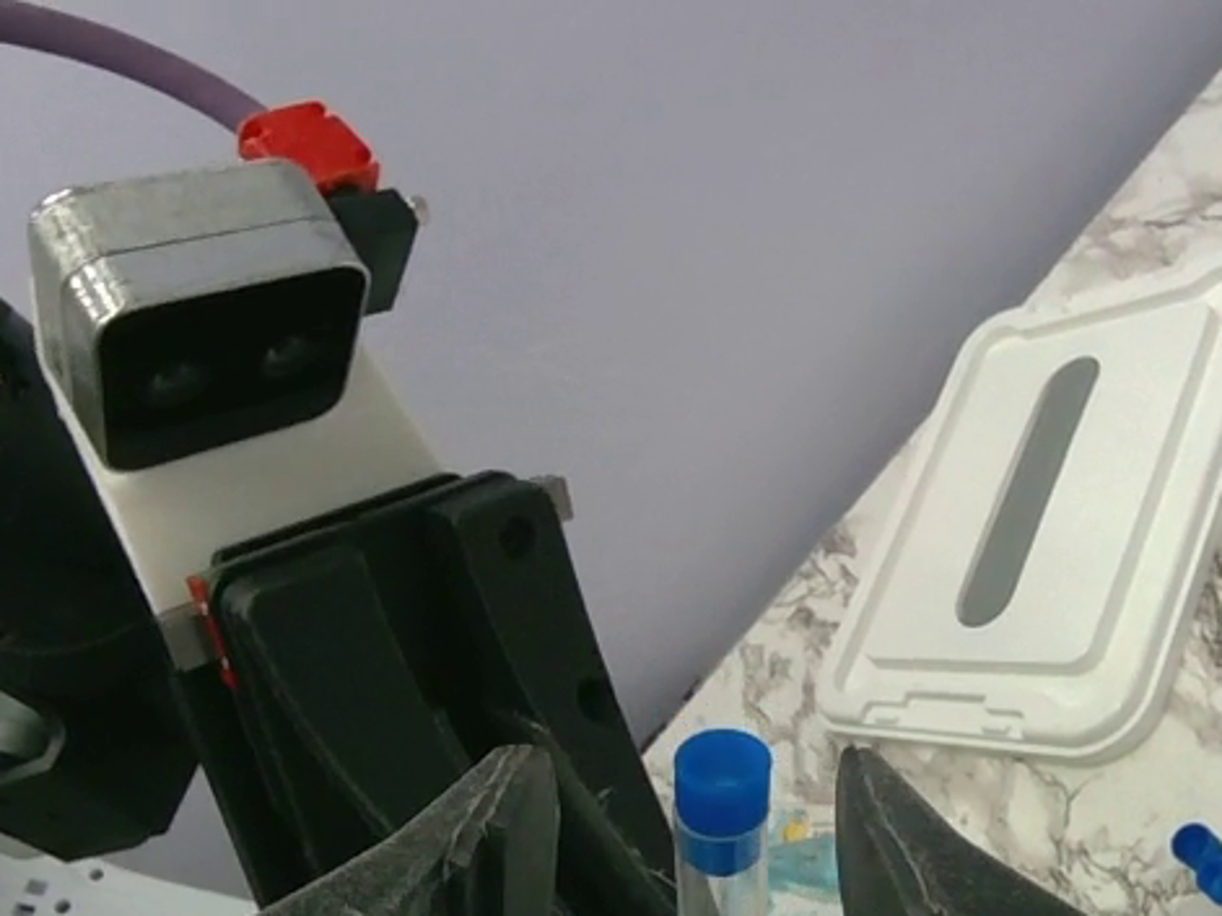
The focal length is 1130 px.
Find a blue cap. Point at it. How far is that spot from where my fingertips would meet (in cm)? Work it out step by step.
Where the fingertips would meet: at (692, 770), depth: about 14.9 cm
Blue cap: at (722, 761), depth: about 14.6 cm
Forward = object depth - fingertip depth = 14.6 - 14.9 = -0.3 cm
Right of the fingertips: about 0.4 cm
Down from the fingertips: about -0.2 cm
Total distance = sqrt(forward^2 + right^2 + down^2) = sqrt((-0.3)^2 + 0.4^2 + (-0.2)^2) = 0.5 cm
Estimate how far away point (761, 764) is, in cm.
14.6
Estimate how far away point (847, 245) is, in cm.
72.2
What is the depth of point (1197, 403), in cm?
54.0
